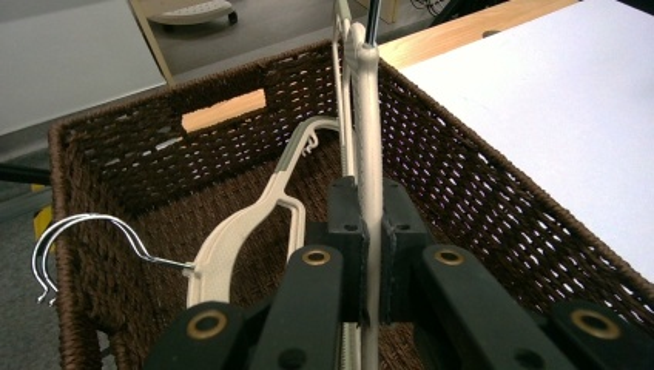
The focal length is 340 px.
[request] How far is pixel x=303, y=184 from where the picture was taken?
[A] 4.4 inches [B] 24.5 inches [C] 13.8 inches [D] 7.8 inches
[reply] [C]
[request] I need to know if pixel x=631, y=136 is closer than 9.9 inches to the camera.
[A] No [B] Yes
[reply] [A]
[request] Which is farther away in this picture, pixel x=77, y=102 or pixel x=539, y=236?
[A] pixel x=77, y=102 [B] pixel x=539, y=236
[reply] [A]
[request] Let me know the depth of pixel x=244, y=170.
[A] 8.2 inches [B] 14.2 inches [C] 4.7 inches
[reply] [B]
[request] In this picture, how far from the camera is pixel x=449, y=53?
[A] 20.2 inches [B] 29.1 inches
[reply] [A]
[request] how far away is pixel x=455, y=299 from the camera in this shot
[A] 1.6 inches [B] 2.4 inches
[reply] [B]
